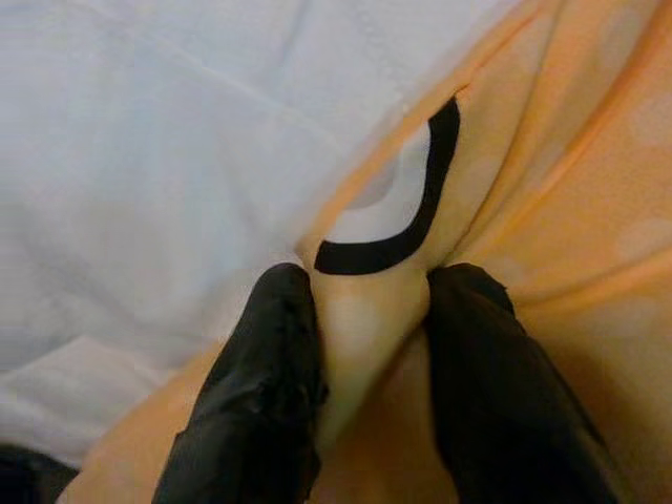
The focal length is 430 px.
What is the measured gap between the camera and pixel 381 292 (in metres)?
0.075

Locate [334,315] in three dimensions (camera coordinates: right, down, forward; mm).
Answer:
(-1, 12, 74)

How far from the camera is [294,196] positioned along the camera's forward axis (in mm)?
99

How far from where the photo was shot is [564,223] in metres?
0.087

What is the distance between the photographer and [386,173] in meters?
0.078

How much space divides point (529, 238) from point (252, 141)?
6.6cm

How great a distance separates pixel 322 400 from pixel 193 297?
5.5 cm

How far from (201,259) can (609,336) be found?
0.093m

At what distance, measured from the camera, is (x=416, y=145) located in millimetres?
77

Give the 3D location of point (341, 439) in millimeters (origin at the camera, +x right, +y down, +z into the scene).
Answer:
(1, 35, 78)

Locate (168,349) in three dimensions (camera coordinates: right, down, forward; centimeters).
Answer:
(-4.9, 2.9, 12.3)

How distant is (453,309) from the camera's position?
0.243 ft

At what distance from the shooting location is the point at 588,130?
0.082m

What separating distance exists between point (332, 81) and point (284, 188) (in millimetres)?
26

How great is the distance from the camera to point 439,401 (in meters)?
0.075

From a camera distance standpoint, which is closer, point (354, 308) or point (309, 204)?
point (354, 308)

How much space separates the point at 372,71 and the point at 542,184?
4.2cm

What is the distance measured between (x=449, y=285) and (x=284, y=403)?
3.7 centimetres

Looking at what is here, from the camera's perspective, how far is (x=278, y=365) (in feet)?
0.204
